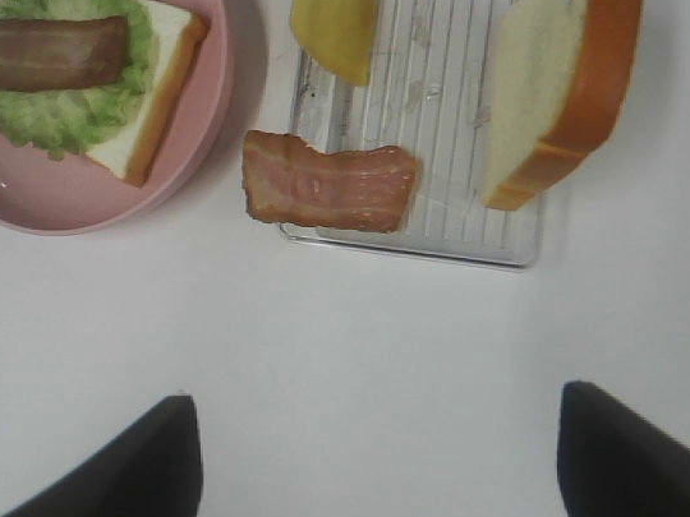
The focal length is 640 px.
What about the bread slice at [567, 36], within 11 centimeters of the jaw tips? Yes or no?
No.
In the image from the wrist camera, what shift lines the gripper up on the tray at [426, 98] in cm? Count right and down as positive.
3.8, -3.1
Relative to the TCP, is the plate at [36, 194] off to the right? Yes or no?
No.
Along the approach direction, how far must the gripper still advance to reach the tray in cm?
27.7
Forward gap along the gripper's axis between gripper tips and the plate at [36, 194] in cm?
28.9
